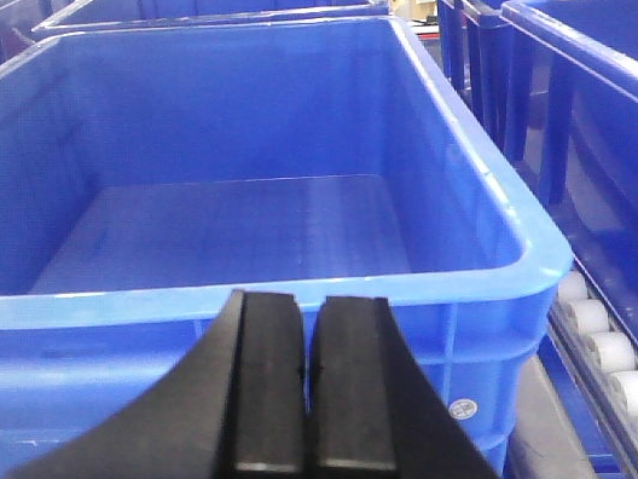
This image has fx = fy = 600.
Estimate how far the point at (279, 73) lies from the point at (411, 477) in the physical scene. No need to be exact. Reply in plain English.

Straight-line distance, the point at (411, 477) to the point at (279, 73): 526 millimeters.

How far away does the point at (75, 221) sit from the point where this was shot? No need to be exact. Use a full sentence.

The point at (75, 221) appears at a camera distance of 557 millimeters.

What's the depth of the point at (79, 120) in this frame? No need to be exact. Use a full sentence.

The point at (79, 120) appears at a camera distance of 559 millimeters.

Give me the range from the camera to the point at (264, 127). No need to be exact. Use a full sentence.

From the lens, the point at (264, 127) is about 591 millimeters away.

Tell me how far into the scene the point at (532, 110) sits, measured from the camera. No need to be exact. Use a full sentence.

From the viewpoint of this photo, the point at (532, 110) is 557 millimeters away.

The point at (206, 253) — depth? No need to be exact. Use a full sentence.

The distance from the camera to the point at (206, 253) is 513 millimeters.

